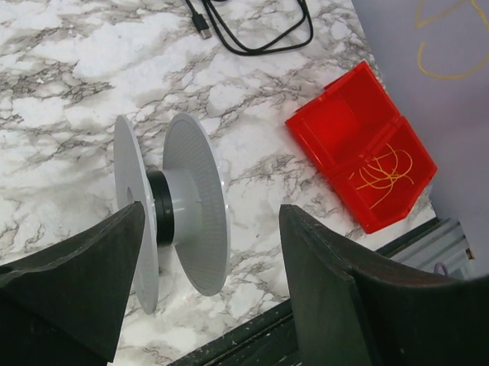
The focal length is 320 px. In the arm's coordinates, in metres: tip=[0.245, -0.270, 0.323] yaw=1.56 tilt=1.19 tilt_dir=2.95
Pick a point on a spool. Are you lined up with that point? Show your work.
Spool: at (182, 196)
Spot straight below the gripper: (159, 232)
Error right in the picture ≈ 0.032 m
Error up in the picture ≈ 0.040 m
Picture right, in the arm's axes = (cos(yaw), sin(yaw)) = (cos(1.56), sin(1.56)) = (0.011, 1.000)
Picture up, in the arm's axes = (-sin(yaw), cos(yaw)) = (-1.000, 0.011)
Move = error right × picture right + error up × picture up = 0.032 × (0.011, 1.000) + 0.040 × (-1.000, 0.011) = (-0.040, 0.032) m
Goal = tip + move = (0.245, -0.270) + (-0.040, 0.032) = (0.205, -0.238) m
Length of the move = √((-0.040)² + 0.032²) = 0.051 m
Lined up (within 0.02 m)? 0.051 ≥ 0.02, so no
